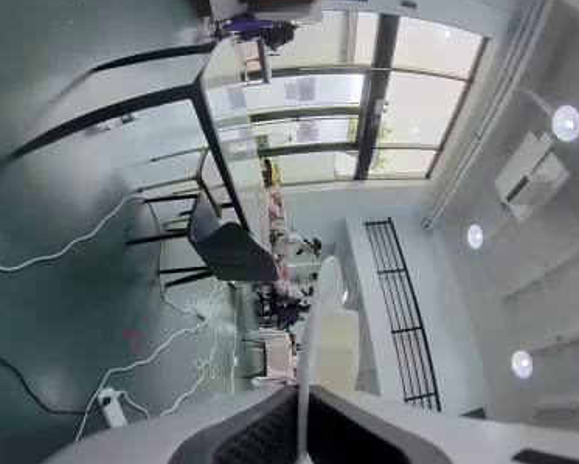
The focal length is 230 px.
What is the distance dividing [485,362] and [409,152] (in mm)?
5355

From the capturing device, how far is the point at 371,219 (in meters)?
6.482

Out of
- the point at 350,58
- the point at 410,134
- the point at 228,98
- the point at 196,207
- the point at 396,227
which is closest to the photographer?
the point at 228,98

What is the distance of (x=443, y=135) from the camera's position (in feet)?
15.573

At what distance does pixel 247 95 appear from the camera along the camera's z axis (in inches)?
158.08

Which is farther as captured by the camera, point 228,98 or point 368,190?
point 368,190

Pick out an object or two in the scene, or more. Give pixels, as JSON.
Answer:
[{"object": "plate", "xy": [326, 292]}]

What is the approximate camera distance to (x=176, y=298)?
64.28 inches

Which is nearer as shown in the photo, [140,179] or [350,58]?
[140,179]

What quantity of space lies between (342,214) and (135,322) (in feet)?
18.745

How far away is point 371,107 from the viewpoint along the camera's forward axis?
4233 millimetres

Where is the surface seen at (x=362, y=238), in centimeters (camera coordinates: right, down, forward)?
(197.3, 14.3, 618.7)

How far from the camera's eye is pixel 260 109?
4261 mm

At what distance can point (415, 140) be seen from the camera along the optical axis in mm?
4897

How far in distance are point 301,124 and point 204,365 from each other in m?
4.436

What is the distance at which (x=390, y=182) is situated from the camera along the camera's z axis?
560.8cm

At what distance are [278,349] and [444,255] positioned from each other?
5307mm

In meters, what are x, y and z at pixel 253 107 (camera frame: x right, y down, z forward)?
(-0.670, -2.334, 4.216)
